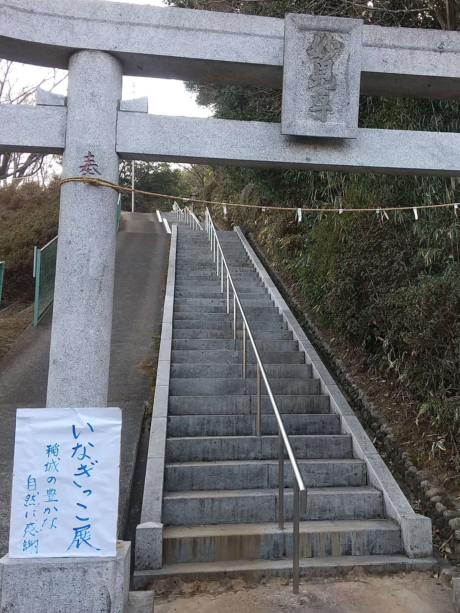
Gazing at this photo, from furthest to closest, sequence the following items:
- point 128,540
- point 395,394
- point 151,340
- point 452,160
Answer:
point 151,340 > point 395,394 > point 128,540 > point 452,160

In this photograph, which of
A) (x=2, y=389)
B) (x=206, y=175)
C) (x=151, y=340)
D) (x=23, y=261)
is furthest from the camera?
(x=206, y=175)

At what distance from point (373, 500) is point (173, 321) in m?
4.78

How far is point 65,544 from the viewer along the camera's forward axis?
3.39 meters

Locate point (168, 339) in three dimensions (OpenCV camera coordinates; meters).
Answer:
(-0.82, 0.43, 8.26)

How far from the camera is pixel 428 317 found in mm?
5962

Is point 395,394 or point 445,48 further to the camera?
point 395,394

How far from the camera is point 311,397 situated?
268 inches

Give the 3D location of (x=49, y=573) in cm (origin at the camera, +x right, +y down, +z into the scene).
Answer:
(-94, 140, 331)

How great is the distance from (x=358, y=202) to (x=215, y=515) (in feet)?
16.5

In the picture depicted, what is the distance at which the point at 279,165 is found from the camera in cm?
409

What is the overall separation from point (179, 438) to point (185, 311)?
13.5 feet

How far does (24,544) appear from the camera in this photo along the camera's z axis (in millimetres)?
3382

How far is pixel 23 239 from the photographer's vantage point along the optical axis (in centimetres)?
1448

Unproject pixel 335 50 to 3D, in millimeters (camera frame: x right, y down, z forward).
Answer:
(707, -1713, 3952)

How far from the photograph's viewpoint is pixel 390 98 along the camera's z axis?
7.43 metres

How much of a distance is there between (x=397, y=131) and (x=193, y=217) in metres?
16.4

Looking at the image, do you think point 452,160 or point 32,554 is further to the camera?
point 452,160

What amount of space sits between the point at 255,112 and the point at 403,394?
5262mm

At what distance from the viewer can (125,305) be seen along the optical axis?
40.2 feet

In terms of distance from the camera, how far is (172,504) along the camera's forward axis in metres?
5.09

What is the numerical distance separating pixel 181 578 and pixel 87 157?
301cm

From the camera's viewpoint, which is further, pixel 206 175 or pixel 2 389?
pixel 206 175
